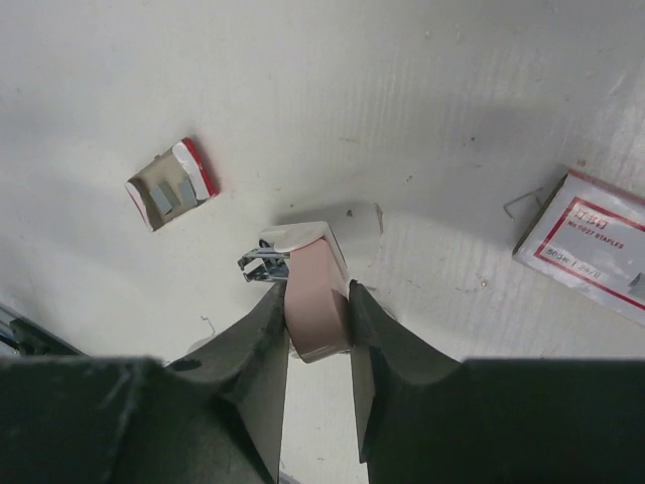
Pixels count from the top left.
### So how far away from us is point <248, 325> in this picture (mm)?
The camera sees point <248, 325> at a depth of 100 millimeters.

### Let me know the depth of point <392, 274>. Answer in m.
The camera is separated from point <392, 274> by 0.201 meters.

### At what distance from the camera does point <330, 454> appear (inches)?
From the viewpoint of this photo, point <330, 454> is 10.9 inches away.

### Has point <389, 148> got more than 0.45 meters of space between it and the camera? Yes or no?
No.

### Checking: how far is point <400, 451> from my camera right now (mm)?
The range from the camera to point <400, 451> is 62 millimeters.

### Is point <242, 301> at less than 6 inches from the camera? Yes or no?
No.

